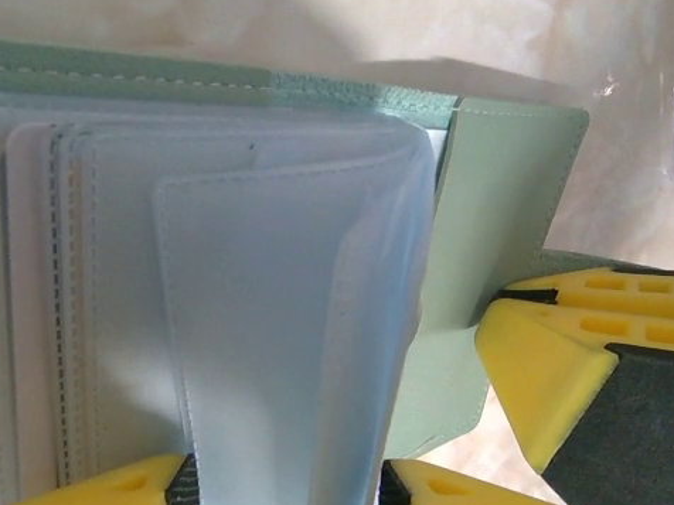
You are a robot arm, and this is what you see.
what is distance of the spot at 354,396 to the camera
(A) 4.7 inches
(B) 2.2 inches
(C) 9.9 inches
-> (A)
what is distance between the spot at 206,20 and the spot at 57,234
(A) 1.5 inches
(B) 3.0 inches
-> (A)
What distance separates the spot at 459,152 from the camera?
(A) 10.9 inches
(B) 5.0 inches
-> (B)
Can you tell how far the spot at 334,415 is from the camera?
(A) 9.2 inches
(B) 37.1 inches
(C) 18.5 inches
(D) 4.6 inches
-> (D)
